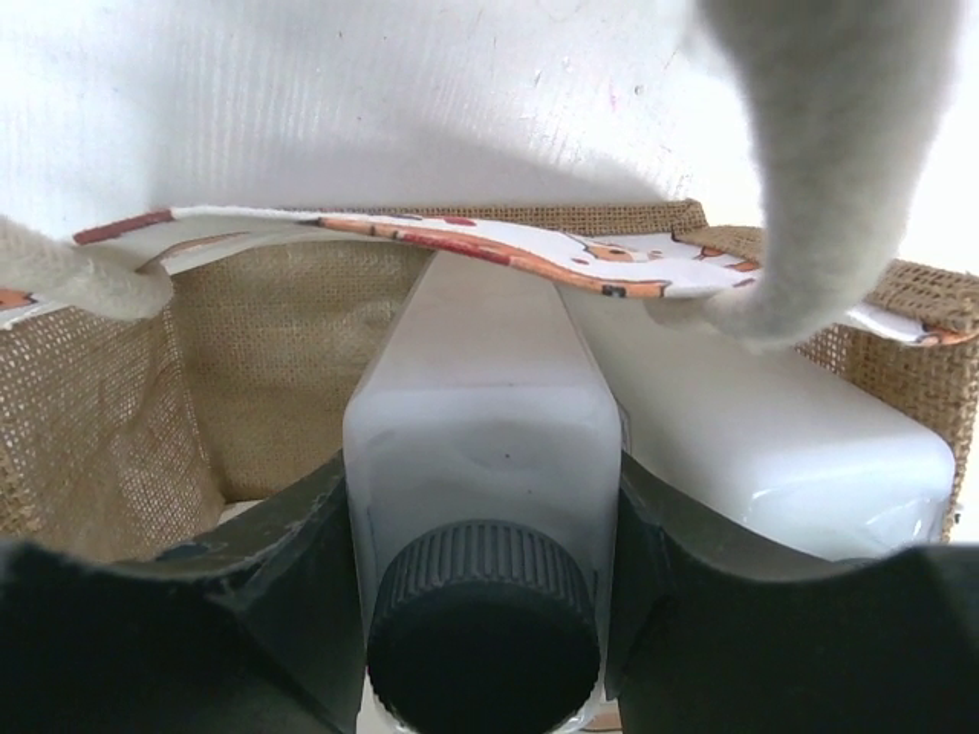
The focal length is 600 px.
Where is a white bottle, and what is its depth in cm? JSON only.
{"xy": [484, 436], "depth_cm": 9.6}
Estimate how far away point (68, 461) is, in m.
0.156
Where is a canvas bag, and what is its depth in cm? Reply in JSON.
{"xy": [178, 413], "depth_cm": 24.0}
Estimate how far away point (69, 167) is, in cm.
22.2
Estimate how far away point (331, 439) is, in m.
0.268
